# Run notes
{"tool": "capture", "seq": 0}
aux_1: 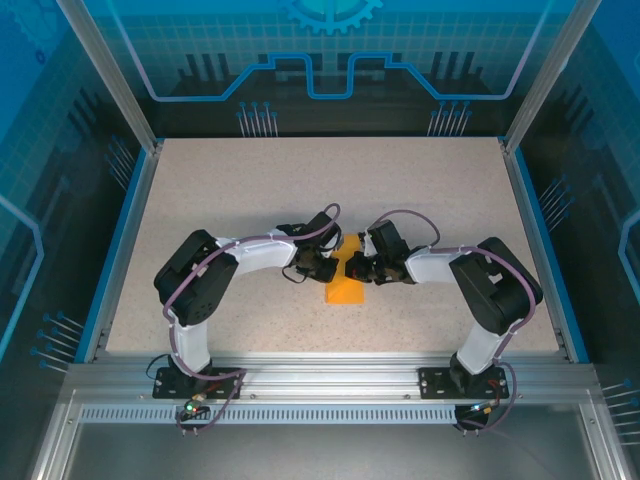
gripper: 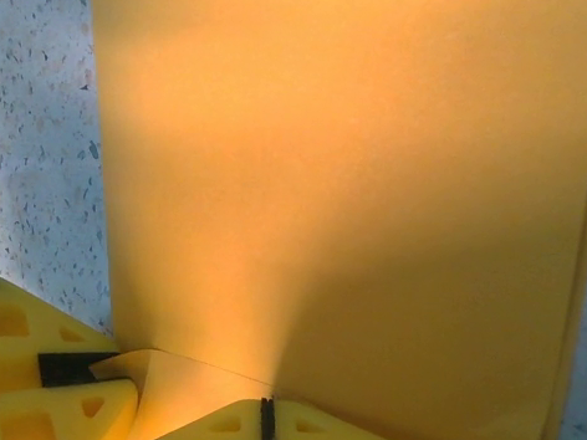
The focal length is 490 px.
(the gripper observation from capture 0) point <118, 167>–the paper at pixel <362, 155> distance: 6.5 cm
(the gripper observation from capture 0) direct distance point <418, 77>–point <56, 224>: 11.0 cm
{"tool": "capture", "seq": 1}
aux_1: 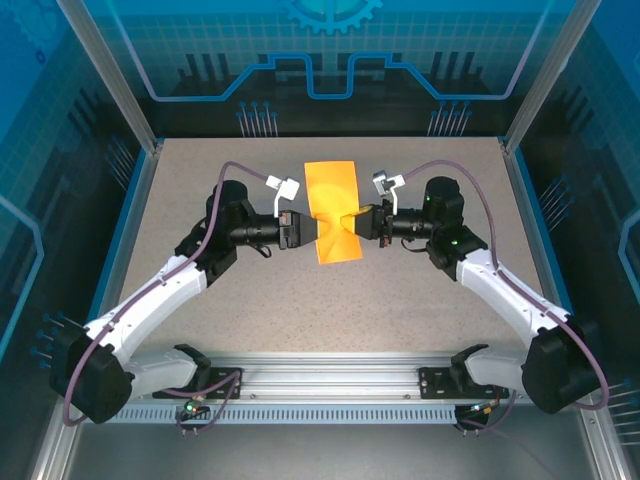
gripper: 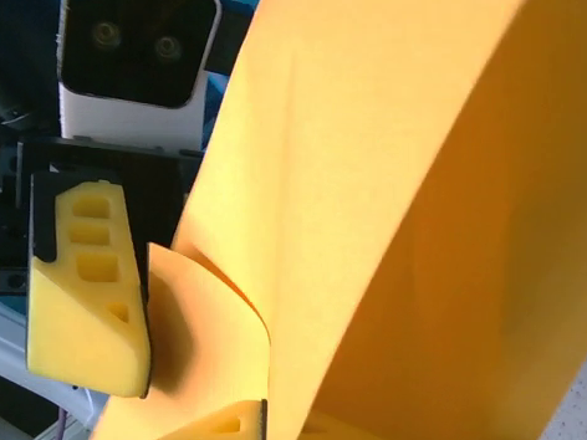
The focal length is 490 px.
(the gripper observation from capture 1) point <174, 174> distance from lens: 17.1 cm
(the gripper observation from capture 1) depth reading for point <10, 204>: 16.4 cm
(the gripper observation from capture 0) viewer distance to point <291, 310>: 8.9 cm
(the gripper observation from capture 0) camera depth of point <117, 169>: 11.6 cm
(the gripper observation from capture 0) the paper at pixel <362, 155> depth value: 7.8 cm
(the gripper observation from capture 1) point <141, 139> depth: 17.5 cm
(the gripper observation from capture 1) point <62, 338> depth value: 11.5 cm
